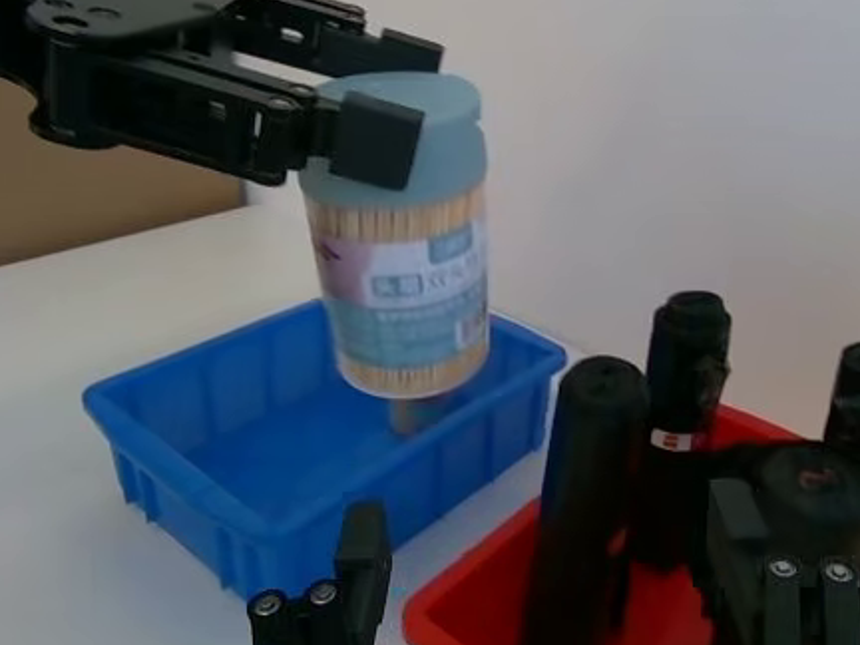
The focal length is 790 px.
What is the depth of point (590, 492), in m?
0.311
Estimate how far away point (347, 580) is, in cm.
14.7
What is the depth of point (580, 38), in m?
0.574
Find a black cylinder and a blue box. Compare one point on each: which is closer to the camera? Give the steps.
Black cylinder: pixel (602, 403), depth ≈ 29.7 cm
Blue box: pixel (243, 442), depth ≈ 51.4 cm
Comparison: 29.7 < 51.4
Closer to the camera: black cylinder
